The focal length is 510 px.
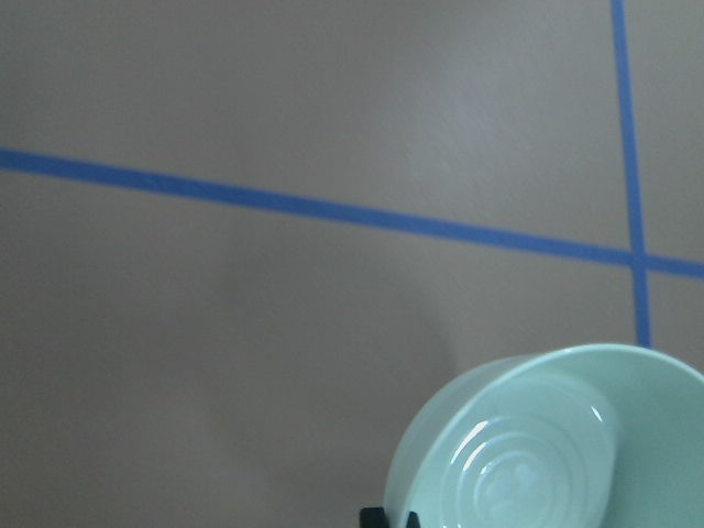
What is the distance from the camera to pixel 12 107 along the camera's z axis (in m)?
0.236

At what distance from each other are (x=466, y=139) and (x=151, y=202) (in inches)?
6.75

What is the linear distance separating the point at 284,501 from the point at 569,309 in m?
0.186

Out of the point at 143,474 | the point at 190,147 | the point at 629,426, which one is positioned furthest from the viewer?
the point at 190,147

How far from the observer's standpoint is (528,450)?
206 mm

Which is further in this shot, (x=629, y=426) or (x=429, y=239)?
(x=429, y=239)

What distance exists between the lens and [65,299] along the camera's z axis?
234mm

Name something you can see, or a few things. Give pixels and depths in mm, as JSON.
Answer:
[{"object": "bowl", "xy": [549, 451], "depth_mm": 207}]

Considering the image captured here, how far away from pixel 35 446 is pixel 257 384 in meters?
0.098

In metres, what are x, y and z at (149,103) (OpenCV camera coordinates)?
(-0.099, -0.080, 0.250)

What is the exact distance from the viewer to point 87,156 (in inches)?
9.52

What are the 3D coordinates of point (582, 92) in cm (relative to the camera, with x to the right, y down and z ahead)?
(14.3, -10.8, 31.7)

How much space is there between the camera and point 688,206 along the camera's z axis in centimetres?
32.8

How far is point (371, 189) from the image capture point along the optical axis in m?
0.272

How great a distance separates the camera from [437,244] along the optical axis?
0.280m

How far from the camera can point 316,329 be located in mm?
258

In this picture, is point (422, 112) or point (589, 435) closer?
point (589, 435)

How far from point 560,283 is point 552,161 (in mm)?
72
